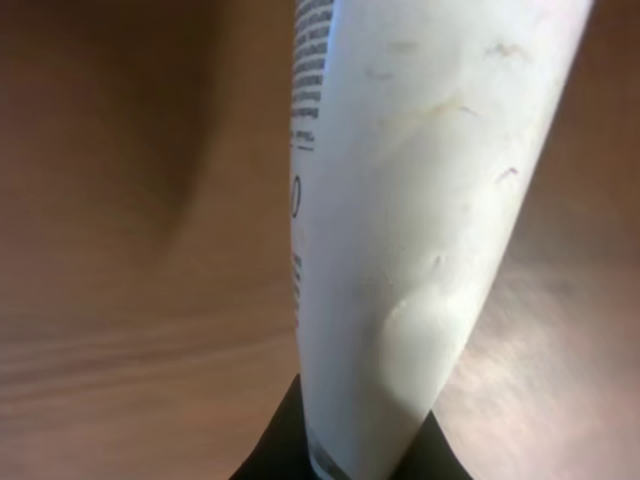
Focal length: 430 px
Estimate how far from the lens the point at (382, 430) is. I need it in mm.
Estimated at 65 mm.
how much behind the point at (366, 150) is the point at (222, 306)
I need it in mm.
By about 146 mm.
Looking at this photo, what's the depth of the point at (287, 82) (mm)?
It's roughly 179 mm from the lens.
Depth order question: does the point at (355, 420) come after the point at (44, 134) going away from the camera?
No
What is the distance between the camera and the point at (290, 315) (mm)?
Looks like 209 mm.
Estimate the distance that separates the point at (355, 420) and the point at (222, 306). I need it in mm.
About 151 mm apart.
